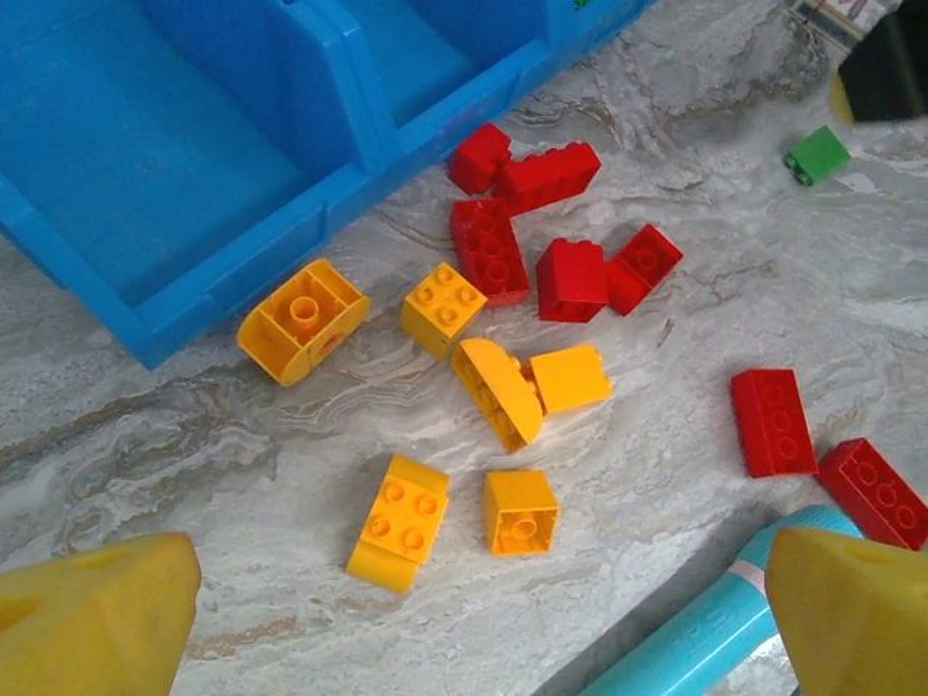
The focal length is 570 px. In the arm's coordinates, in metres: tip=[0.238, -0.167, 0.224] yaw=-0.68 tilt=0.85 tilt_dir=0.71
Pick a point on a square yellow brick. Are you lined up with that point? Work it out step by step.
Square yellow brick: pixel (445, 303)
Spot straight below the gripper: (397, 574)
Error right in the image ≈ 0.016 m
Error up in the image ≈ 0.131 m
Image right, in the arm's axes = (cos(yaw), sin(yaw)) = (cos(-0.68), sin(-0.68)) = (0.778, -0.629)
Image up, in the arm's axes = (-sin(yaw), cos(yaw)) = (0.629, 0.778)
Move = error right × image right + error up × image up = 0.016 × (0.778, -0.629) + 0.131 × (0.629, 0.778) = (0.095, 0.092) m
Target = tip + move = (0.238, -0.167) + (0.095, 0.092) = (0.333, -0.075) m
Length of the move = √(0.095² + 0.092²) = 0.132 m
Lined up (within 0.02 m)? 0.132 ≥ 0.02, so no
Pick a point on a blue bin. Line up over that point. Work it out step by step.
Blue bin: pixel (192, 144)
Spot straight below the gripper: (397, 574)
Error right in the image ≈ -0.135 m
Error up in the image ≈ 0.237 m
Image right, in the arm's axes = (cos(yaw), sin(yaw)) = (cos(-0.68), sin(-0.68)) = (0.778, -0.629)
Image up, in the arm's axes = (-sin(yaw), cos(yaw)) = (0.629, 0.778)
Move = error right × image right + error up × image up = -0.135 × (0.778, -0.629) + 0.237 × (0.629, 0.778) = (0.044, 0.269) m
Target = tip + move = (0.238, -0.167) + (0.044, 0.269) = (0.282, 0.102) m
Length of the move = √(0.044² + 0.269²) = 0.273 m
Lined up before the move (within 0.02 m)? 0.273 ≥ 0.02, so no
